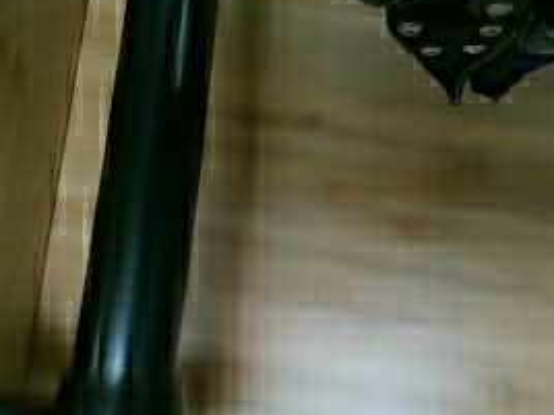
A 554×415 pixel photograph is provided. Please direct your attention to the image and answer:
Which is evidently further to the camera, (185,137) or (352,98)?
(352,98)

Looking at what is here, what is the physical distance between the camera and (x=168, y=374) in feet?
0.47

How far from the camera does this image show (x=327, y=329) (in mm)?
198

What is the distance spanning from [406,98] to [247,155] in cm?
5.6

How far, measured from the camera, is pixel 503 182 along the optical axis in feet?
0.66

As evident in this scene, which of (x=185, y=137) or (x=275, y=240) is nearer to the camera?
(x=185, y=137)

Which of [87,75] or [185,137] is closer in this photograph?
[185,137]

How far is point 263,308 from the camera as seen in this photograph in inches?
7.96

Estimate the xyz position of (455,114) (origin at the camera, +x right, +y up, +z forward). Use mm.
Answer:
(59, 31, 207)

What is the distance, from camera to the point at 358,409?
0.19 m

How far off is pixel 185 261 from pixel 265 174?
0.07 meters

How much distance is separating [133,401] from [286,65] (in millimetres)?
124

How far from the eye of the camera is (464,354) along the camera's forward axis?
0.623ft

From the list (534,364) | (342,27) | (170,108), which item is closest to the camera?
(170,108)

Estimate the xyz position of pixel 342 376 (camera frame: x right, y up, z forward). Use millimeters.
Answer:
(20, -52, 194)

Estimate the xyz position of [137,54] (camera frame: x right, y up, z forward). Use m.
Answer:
(-0.033, 0.037, 0.159)

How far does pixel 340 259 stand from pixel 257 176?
39 millimetres

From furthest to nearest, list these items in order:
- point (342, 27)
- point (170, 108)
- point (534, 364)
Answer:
point (342, 27), point (534, 364), point (170, 108)

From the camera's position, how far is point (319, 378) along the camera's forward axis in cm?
19.5

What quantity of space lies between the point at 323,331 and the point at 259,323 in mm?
20

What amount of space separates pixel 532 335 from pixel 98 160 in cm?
15.1

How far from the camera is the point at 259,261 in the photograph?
206 millimetres

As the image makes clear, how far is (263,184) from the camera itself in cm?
21.1
